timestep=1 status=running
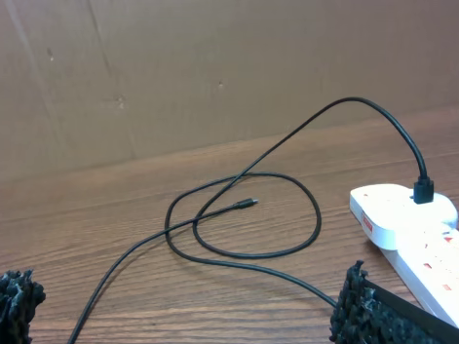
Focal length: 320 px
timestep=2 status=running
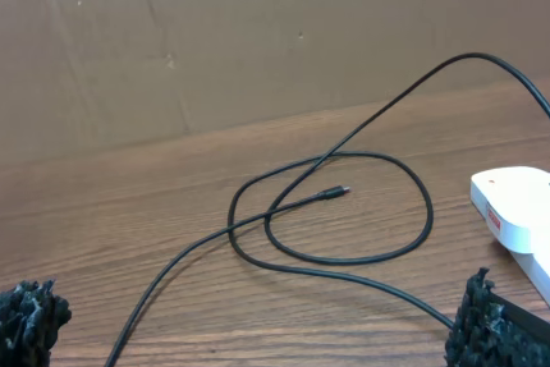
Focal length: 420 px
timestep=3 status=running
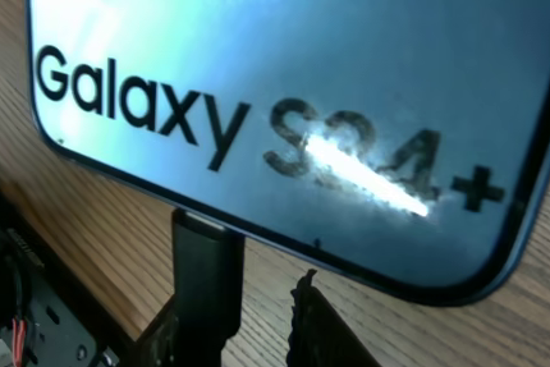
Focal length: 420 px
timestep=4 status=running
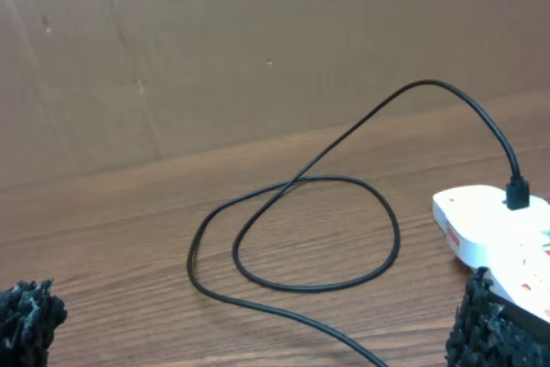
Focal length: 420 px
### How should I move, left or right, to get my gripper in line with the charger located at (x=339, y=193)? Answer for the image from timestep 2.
right

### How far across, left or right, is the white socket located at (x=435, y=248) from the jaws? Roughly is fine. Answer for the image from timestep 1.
8 inches to the right

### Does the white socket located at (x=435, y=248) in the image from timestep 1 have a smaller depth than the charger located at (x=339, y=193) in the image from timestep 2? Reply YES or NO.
YES

